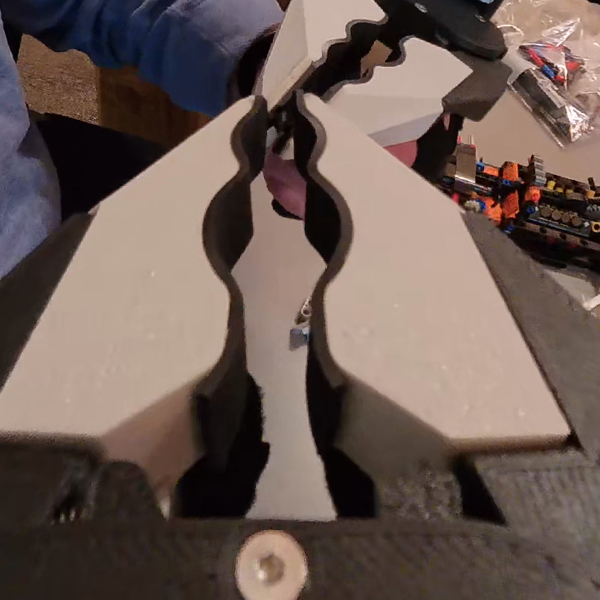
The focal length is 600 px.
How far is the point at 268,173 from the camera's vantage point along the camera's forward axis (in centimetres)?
27.0

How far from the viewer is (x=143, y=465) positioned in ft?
0.237

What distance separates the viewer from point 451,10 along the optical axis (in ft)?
0.773

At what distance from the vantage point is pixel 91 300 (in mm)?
80

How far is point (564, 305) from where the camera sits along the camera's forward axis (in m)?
0.083

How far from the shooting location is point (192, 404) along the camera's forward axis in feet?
0.238

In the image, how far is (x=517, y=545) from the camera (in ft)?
0.192

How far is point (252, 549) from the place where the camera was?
0.189 feet
